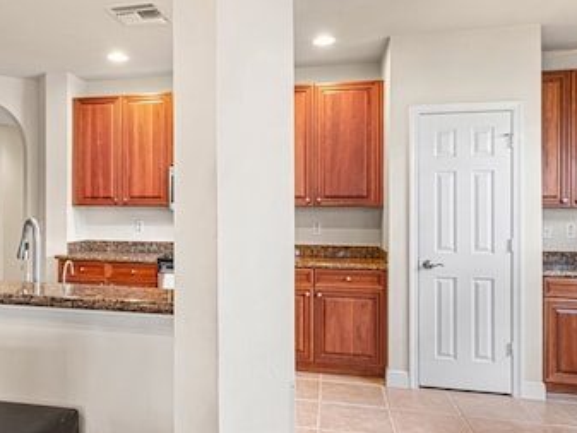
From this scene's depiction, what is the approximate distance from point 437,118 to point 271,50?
2.89 metres

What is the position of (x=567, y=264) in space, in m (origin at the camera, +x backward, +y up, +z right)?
(-4.65, -0.36, 2.09)

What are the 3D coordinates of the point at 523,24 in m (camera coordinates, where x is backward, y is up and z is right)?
(-4.02, 1.33, 1.57)

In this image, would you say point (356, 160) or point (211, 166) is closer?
point (211, 166)

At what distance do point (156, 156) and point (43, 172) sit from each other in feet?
4.01

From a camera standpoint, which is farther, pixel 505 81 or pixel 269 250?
pixel 505 81

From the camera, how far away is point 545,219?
4768 mm

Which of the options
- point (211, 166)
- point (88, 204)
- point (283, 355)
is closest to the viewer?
point (211, 166)

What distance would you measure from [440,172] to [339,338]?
57.5 inches

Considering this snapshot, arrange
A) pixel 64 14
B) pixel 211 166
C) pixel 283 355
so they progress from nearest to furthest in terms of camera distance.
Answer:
pixel 211 166, pixel 283 355, pixel 64 14

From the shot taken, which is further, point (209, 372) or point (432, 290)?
point (432, 290)

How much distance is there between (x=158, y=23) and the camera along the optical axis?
3550 millimetres

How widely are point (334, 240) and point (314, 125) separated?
1048mm

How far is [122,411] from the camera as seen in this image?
67.4 inches

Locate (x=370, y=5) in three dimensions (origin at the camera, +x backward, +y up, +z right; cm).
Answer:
(-347, 133, 49)

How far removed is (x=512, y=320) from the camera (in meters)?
4.16

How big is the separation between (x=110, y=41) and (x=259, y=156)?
3070mm

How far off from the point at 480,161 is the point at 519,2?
1.09 metres

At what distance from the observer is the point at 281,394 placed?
153 cm

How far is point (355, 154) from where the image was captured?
4.66 m

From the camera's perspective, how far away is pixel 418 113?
13.6ft

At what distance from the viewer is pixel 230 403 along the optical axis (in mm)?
1366

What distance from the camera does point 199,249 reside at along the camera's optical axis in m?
1.33
